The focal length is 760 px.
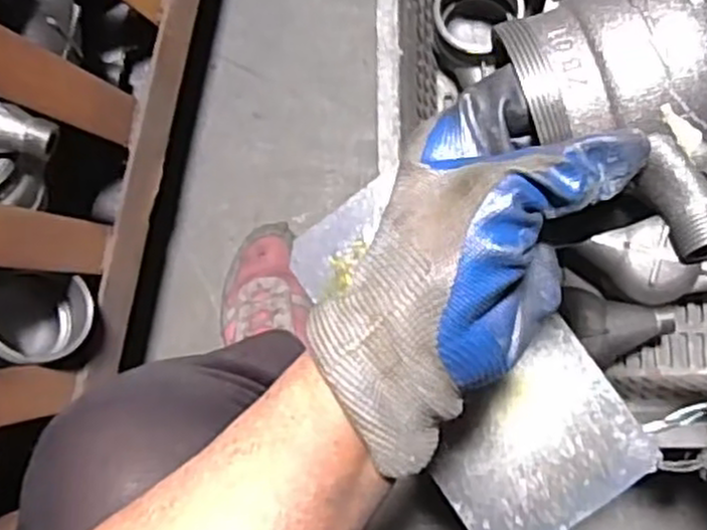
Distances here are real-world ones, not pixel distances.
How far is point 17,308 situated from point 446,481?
14.59 inches

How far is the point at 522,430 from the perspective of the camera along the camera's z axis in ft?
1.489

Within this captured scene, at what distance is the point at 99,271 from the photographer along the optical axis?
625 mm

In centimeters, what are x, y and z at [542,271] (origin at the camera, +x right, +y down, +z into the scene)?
(7.2, 0.2, 28.4)

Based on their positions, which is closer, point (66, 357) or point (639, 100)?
point (639, 100)

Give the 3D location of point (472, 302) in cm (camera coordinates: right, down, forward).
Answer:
(3.9, 1.2, 24.7)

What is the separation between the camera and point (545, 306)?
285 millimetres

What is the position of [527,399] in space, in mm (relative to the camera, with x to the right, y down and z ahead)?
(105, 81, 454)

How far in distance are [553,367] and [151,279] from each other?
1.497 ft

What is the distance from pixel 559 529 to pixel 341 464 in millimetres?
237

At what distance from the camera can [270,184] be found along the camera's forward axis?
0.754m

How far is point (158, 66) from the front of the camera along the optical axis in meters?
0.643

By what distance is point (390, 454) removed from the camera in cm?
26.0

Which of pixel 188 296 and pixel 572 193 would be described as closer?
pixel 572 193

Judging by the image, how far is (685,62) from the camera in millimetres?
252

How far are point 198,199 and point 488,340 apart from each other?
55.8 centimetres

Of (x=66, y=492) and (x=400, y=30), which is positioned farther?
(x=400, y=30)

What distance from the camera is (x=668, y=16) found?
0.254m

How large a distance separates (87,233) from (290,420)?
15.56 inches

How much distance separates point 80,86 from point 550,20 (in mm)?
387

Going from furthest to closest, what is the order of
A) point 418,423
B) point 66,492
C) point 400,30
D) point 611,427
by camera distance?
point 400,30, point 611,427, point 66,492, point 418,423

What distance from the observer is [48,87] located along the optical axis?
516 millimetres

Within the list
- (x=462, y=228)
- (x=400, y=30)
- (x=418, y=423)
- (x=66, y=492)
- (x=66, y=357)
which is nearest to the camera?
(x=462, y=228)
